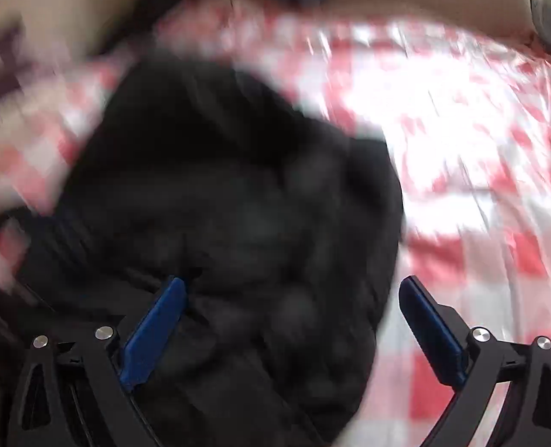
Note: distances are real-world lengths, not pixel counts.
What's the spatial distance between the spot at pixel column 431, row 56 and the spot at pixel column 432, row 254? Round it.
Straight line: 65 cm.
Give the 3D distance separating the spot at pixel column 117, row 37 and the spot at pixel column 319, row 5. Round it.
I get 80 cm.
Let me know the depth of the spot at pixel column 431, row 3. Round it.
It's about 63 cm away.
Has the spot at pixel column 431, row 56 got more than 40 cm of space between it and the camera?
yes
What distance separates the spot at pixel column 422, row 373 from the camera? Round it.
It's roughly 18 cm from the lens.
I want the one farther from the camera, the spot at pixel column 117, row 37 or the spot at pixel column 432, row 254.
The spot at pixel column 117, row 37 sits farther back.
Tell me how far into the scene the spot at pixel column 477, row 280 sits, measured from the camera. Round it.
Roughly 22 cm from the viewpoint.
Q: distance between the spot at pixel column 431, row 3 and the spot at pixel column 477, row 280? Round it.
Straight line: 109 cm.
